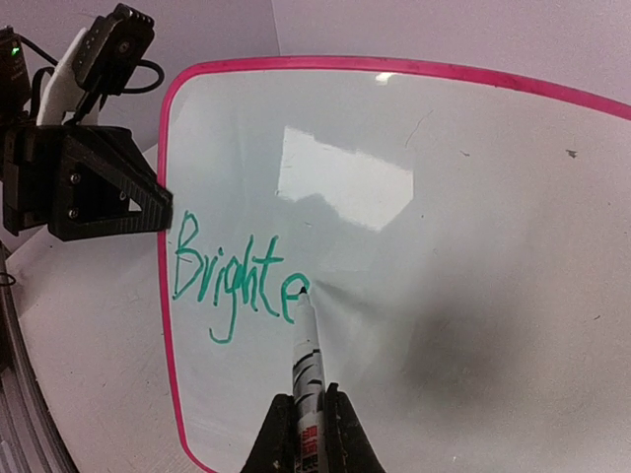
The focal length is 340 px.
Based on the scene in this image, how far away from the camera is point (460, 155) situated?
0.112 metres

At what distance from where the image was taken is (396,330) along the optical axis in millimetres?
136

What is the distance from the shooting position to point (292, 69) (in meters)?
0.127

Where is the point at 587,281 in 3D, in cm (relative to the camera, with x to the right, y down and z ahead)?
(10.9, 1.7, 10.1)

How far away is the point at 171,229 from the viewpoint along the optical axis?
0.168 meters

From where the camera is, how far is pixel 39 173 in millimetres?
150

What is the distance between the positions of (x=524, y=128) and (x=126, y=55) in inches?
8.05

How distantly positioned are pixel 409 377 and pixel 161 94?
69.0 cm

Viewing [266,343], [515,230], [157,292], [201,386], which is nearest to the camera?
[515,230]

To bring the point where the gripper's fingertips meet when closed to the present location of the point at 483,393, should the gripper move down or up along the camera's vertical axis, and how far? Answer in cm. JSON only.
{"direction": "down", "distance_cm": 1.8}

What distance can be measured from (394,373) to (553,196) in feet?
0.326

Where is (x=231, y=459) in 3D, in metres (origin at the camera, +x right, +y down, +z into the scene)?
(-0.054, 0.157, 0.201)

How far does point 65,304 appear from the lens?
0.372 m

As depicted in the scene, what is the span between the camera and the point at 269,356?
164 millimetres

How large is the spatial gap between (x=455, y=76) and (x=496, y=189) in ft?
0.143

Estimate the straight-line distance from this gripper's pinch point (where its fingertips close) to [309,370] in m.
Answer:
0.012

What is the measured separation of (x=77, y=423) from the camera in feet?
0.868

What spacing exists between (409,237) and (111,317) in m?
0.369

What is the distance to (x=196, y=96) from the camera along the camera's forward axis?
14.5cm

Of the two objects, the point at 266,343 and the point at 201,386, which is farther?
the point at 201,386

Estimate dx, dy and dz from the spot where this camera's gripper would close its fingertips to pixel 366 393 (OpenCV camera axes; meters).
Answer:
(0.025, 0.023, 0.055)

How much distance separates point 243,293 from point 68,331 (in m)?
0.339

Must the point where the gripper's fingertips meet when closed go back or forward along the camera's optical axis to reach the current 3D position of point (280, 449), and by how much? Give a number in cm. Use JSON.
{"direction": "back", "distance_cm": 2.9}

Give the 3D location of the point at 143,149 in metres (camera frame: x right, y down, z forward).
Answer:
(-0.344, -0.185, 0.640)

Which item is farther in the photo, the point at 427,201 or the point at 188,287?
the point at 188,287

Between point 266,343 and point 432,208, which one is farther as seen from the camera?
point 266,343

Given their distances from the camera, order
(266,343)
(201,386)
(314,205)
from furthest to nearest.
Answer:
(201,386), (266,343), (314,205)
